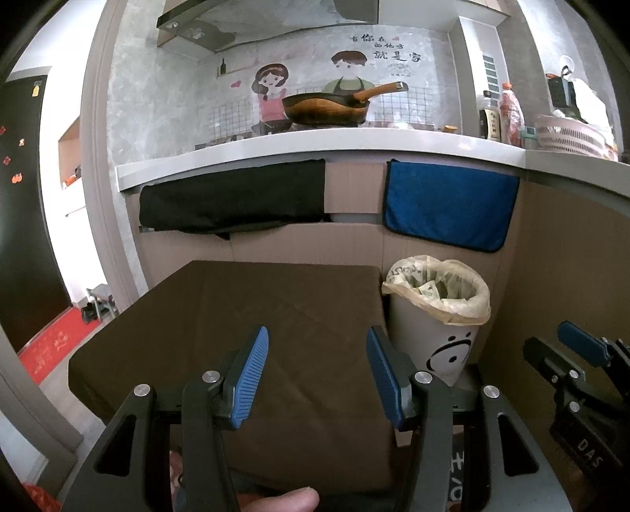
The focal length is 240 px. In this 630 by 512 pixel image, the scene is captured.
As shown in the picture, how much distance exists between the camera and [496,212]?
496 millimetres

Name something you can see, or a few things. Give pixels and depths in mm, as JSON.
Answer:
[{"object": "blue towel", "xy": [448, 203], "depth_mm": 523}, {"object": "pale plastic bag", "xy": [468, 303], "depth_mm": 391}, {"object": "white trash bin", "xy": [440, 319], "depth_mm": 391}, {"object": "white counter", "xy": [315, 146], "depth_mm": 518}, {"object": "dark wok", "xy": [326, 108], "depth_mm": 635}, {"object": "black cloth", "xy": [232, 197], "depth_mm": 610}]

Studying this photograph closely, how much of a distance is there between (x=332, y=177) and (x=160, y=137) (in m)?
0.899

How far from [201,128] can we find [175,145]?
0.225 metres

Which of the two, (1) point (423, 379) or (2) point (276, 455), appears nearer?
(1) point (423, 379)

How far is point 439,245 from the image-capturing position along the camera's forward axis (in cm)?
57.9

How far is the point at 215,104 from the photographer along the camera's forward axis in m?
1.023

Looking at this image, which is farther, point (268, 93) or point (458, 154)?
point (268, 93)

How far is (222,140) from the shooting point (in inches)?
43.75

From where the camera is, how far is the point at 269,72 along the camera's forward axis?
0.917 meters

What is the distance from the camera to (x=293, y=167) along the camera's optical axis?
56.5cm

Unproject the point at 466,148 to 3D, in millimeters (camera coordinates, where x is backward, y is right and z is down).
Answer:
(-441, 355, -275)

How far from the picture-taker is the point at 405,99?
2.847 feet

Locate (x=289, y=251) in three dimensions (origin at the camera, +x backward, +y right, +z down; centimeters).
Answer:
(-67.1, -7.3, -4.0)

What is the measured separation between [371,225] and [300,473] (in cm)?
54.6

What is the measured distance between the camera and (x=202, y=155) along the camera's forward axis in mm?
575

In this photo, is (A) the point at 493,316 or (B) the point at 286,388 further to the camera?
(A) the point at 493,316

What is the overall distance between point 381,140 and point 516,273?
1.738 feet
